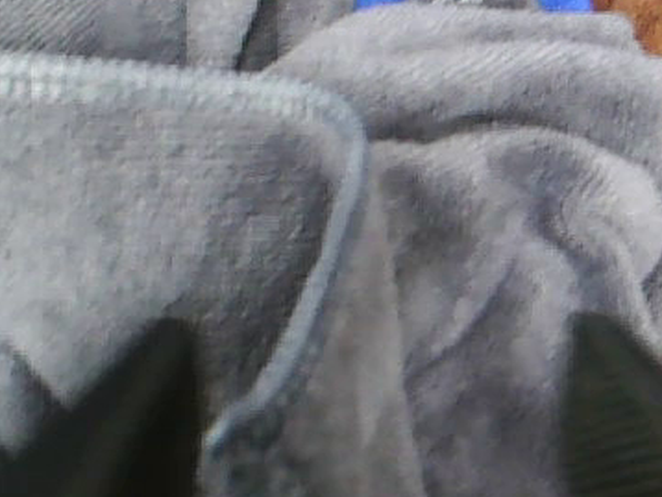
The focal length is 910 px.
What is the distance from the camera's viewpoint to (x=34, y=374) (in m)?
0.152

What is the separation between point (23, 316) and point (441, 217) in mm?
66

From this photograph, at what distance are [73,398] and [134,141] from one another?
41 millimetres

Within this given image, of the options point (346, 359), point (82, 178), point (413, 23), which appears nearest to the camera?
point (346, 359)

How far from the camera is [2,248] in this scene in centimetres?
13.7

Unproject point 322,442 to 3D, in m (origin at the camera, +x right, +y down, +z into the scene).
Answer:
(-0.001, 0.020, 0.099)

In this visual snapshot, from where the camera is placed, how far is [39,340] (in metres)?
0.141

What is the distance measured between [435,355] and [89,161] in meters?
0.065

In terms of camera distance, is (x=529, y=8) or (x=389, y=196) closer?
(x=389, y=196)

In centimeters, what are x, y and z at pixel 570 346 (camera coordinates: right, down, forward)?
(3.0, 1.2, 11.3)

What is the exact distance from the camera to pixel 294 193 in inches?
5.20

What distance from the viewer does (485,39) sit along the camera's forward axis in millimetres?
159

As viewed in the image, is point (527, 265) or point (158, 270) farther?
point (527, 265)

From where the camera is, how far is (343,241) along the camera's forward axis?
108mm

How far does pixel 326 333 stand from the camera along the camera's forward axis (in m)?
0.100

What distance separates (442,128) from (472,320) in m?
0.034

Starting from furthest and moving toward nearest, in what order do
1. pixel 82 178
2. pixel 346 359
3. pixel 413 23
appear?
pixel 413 23 → pixel 82 178 → pixel 346 359

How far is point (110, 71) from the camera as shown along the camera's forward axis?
0.127 m

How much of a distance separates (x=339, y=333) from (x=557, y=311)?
7.5cm

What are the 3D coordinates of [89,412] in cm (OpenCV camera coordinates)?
(-2.4, 1.6, 9.5)

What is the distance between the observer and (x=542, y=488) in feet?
0.528

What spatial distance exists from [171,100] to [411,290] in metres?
0.050
